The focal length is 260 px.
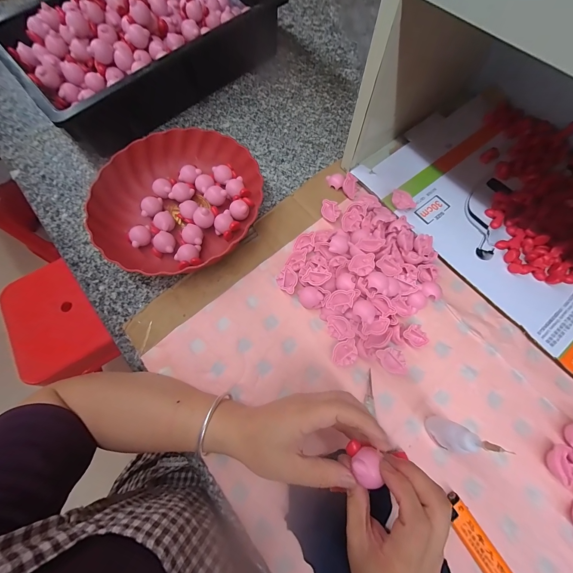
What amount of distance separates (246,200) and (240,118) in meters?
0.199

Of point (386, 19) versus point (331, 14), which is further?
point (331, 14)

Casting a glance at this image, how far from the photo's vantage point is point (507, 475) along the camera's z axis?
0.946 ft

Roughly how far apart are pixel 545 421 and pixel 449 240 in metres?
0.236

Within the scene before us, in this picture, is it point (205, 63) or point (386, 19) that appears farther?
point (205, 63)

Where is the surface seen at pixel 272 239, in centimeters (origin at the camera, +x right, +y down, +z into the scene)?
(-2.1, -6.9, 38.6)

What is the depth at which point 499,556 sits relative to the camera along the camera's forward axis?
25.8 centimetres

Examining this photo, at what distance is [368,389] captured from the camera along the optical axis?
31.6cm

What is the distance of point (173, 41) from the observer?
1.416 ft

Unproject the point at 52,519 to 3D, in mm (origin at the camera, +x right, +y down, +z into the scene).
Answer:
(-164, 163, 186)

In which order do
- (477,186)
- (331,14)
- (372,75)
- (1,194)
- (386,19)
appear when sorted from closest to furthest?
1. (386,19)
2. (372,75)
3. (477,186)
4. (331,14)
5. (1,194)

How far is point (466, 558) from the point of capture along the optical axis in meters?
0.263

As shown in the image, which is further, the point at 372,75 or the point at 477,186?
the point at 477,186

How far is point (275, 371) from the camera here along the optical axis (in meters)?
0.326

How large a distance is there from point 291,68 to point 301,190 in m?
0.294

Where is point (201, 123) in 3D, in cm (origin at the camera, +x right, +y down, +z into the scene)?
(-15.4, -29.5, 47.1)

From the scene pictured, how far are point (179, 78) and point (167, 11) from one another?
0.127 metres

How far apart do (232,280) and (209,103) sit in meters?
0.360

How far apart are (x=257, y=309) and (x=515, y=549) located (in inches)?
14.26

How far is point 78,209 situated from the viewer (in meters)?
0.416

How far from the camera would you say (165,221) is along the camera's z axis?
374 mm

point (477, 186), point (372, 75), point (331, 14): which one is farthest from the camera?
point (331, 14)

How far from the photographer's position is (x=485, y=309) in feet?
1.143
